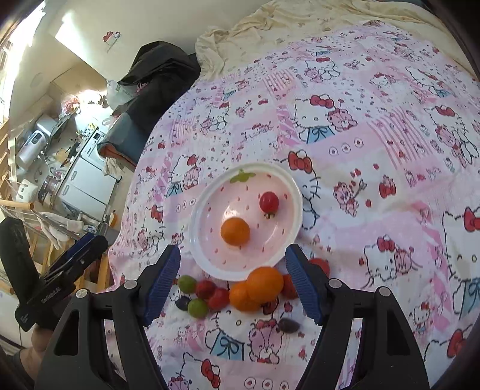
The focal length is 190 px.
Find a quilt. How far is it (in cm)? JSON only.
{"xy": [375, 150], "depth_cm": 19.8}
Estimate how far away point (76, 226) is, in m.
1.087
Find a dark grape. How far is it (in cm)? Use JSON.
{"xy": [182, 303], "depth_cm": 25.5}
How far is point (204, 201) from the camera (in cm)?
34.5
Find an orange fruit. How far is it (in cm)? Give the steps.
Location: (235, 231)
Edge pixels: (220, 227), (249, 235)
Apparent size = √((249 − 220)² + (235 − 227)²) = 30 px
Actual size ≈ 4.4 cm
Distance = focal length × actual size ÷ apparent size = 190 × 4.4 ÷ 30 = 27.9 cm
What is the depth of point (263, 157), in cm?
32.2
